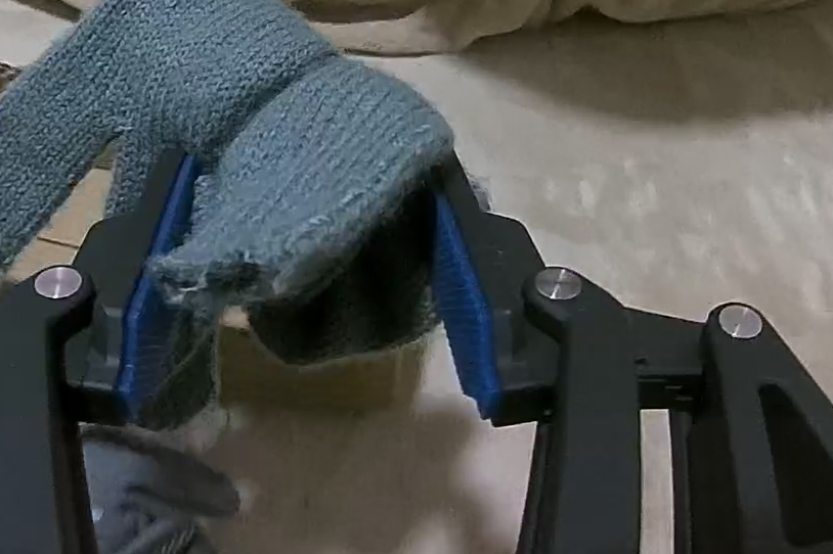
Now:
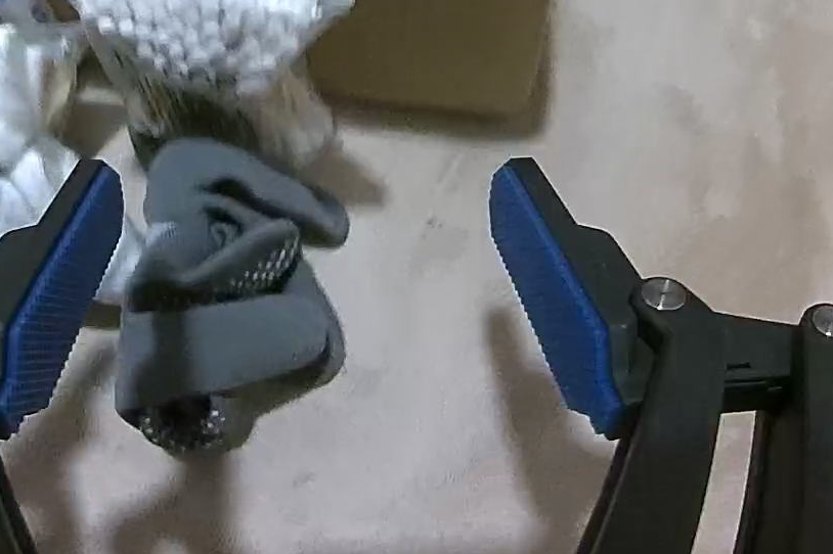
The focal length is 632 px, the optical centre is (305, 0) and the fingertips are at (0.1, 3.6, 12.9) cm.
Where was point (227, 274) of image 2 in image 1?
out of view
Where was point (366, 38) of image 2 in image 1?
[259, 347]
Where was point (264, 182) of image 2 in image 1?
[166, 484]
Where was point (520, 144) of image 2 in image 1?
[390, 432]
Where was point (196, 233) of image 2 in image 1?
[112, 525]
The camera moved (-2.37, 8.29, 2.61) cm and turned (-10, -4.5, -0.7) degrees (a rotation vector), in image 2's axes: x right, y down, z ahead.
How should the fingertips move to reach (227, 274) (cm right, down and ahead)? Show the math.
In image 1: out of view, so can't triangulate
Depth ≈ 14.5 cm
Right of the camera ≈ -1.9 cm
Down from the camera ≈ 6.8 cm
Offset = (right, down, depth) - fingertips = (-1.9, 6.8, 14.5) - (0.1, 3.6, 12.9) = (-2.0, 3.2, 1.6) cm
Between the fingers? no
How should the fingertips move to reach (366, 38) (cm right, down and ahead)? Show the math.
In image 1: (259, 347)
Lens distortion: too large to triangulate
Depth ≈ 18.7 cm
Right of the camera = (x - centre x) * depth / focal length = (366 - 305) * 18.7 / 632 = 1.8 cm
Down from the camera = (y - centre y) * depth / focal length = (38 - 0) * 18.7 / 632 = 1.1 cm
Offset = (right, down, depth) - fingertips = (1.8, 1.1, 18.7) - (0.1, 3.6, 12.9) = (1.7, -2.5, 5.8) cm
Between the fingers? no
